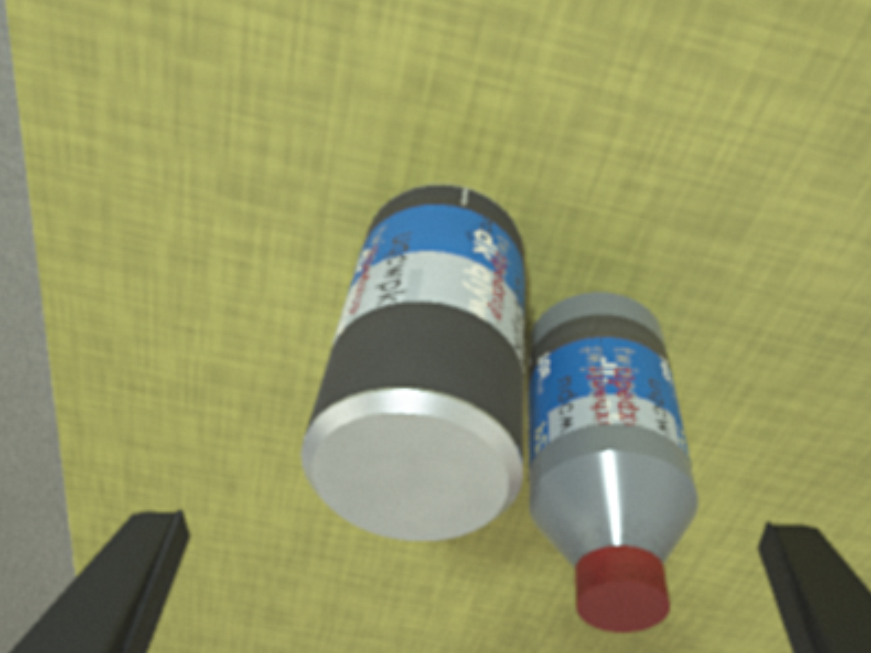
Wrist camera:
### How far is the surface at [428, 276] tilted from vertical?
Roughly 0°

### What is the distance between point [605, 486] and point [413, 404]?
Roughly 0.086 m

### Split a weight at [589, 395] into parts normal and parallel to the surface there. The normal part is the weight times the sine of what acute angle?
Roughly 0°

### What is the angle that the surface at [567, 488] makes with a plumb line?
Roughly 34°

